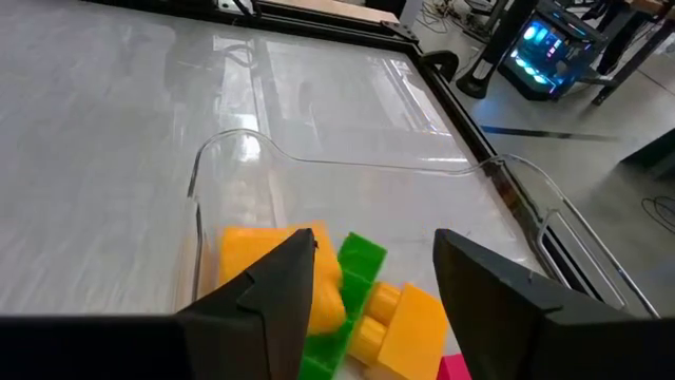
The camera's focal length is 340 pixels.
In the real scene, pixel [538, 22] and pixel [426, 299] are separated by 395 centimeters, point to point.
Relative to the camera, pixel [538, 22] sits at a depth of 327 centimeters.
From pixel [334, 297] to pixel [612, 164] it is 356 centimeters.
